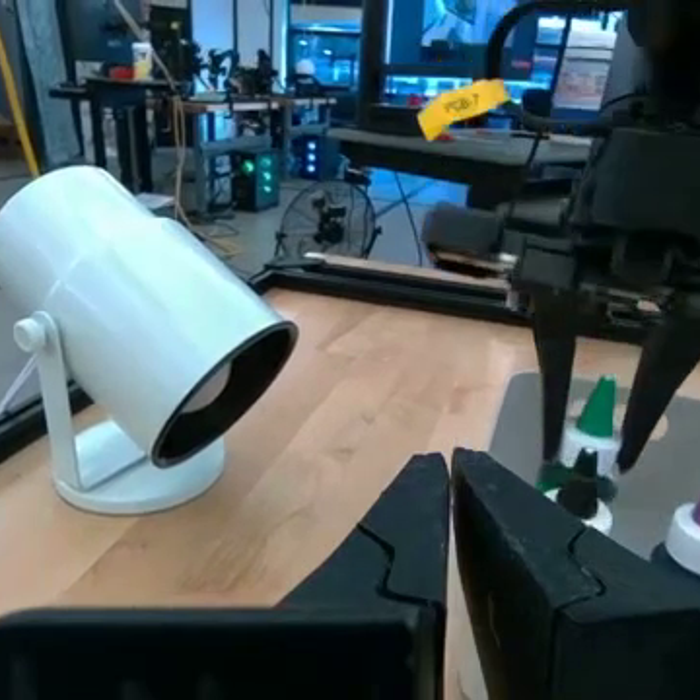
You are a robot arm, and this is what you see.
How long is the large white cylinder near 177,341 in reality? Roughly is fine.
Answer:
~17 cm
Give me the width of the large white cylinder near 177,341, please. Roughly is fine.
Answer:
~9 cm
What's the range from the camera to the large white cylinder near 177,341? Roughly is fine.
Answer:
~32 cm
